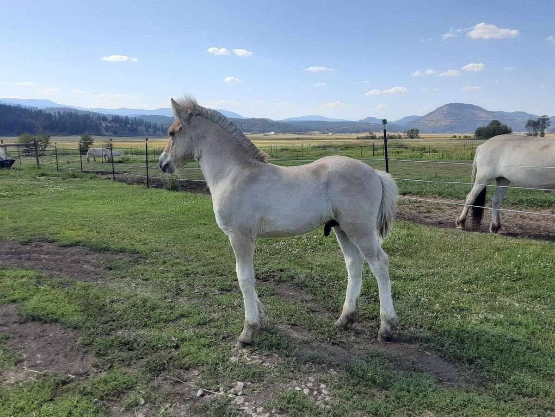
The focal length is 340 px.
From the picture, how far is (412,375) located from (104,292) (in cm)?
426

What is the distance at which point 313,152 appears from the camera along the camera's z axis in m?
39.2

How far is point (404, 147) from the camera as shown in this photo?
34.4 metres

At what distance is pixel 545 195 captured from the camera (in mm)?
10273

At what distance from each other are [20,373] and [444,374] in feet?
13.4

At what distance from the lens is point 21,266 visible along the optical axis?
597 cm

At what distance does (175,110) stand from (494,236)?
6.63m

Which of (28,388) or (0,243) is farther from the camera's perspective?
(0,243)

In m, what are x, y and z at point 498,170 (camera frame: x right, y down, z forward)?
(5.08, -0.87, 7.74)

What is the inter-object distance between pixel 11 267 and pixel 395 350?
250 inches

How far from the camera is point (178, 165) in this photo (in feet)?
14.1

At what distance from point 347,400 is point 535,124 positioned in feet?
28.4

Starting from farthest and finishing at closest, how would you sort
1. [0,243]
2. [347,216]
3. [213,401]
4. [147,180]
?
[147,180], [0,243], [347,216], [213,401]

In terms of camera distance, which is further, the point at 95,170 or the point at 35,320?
the point at 95,170

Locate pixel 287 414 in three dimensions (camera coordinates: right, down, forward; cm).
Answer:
(8, 166, 271)

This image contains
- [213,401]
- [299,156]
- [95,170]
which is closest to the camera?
[213,401]

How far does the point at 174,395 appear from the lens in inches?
116

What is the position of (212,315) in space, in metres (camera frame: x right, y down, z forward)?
(-0.85, 1.38, 4.35)

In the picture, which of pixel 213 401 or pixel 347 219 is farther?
pixel 347 219

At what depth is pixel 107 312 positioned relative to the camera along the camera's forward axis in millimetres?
4379

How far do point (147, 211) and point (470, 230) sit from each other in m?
8.83

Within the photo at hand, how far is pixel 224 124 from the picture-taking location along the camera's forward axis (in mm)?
4141

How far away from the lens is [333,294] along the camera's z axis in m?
4.93
